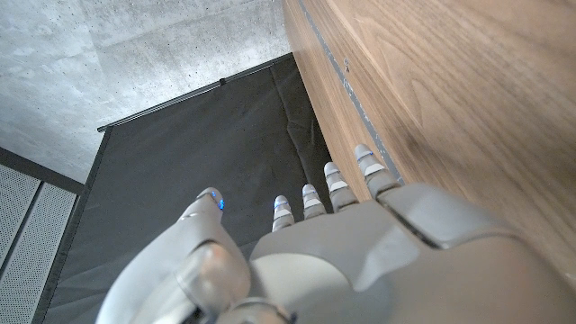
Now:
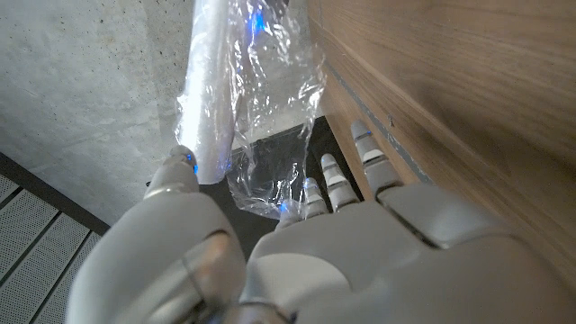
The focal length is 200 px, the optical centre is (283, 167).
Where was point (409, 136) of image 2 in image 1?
[359, 83]
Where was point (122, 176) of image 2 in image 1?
[65, 121]
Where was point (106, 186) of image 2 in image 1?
[47, 133]
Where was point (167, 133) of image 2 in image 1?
[111, 69]
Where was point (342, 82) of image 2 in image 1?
[307, 14]
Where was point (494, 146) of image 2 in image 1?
[415, 98]
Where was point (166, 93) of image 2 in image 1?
[98, 15]
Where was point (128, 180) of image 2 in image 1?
[74, 125]
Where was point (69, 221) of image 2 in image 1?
[12, 173]
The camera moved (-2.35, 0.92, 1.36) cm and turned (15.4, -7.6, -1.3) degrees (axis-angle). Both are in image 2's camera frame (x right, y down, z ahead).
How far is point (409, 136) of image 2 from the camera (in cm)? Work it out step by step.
Same point in image 1: (359, 83)
Lens distortion: small, but non-square pixels can throw off triangulation
Depth: about 27.6 cm
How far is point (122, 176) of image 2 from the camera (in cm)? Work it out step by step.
Same point in image 1: (65, 121)
Lens distortion: small
Without the rotation = (65, 121) rotated by (-15.4, 7.6, 1.3) degrees = (121, 174)
Disparity in y = 174 - 176 = -2 px, too small to triangulate
Depth: about 111.9 cm
